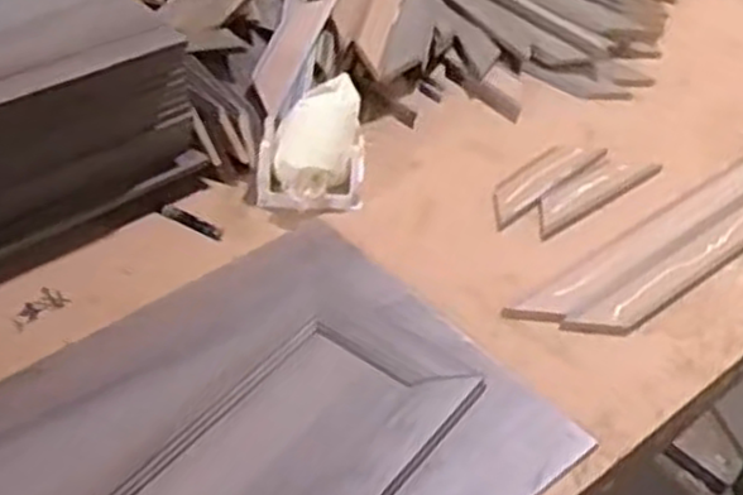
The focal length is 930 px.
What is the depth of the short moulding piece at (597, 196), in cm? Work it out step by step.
Opposite edges: (540, 236), (660, 165)
Physical span: about 15.2 cm
Span in pixels = sqrt((660 - 540)^2 + (236 - 165)^2) = 139 px
Depth = focal length * physical span / span in pixels = 930 * 15.2 / 139 = 101.7 cm
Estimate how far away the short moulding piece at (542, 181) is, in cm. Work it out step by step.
Opposite edges: (496, 229), (605, 149)
Physical span: about 14.8 cm
Span in pixels = sqrt((605 - 496)^2 + (229 - 149)^2) = 135 px
Depth = focal length * physical span / span in pixels = 930 * 14.8 / 135 = 102.0 cm
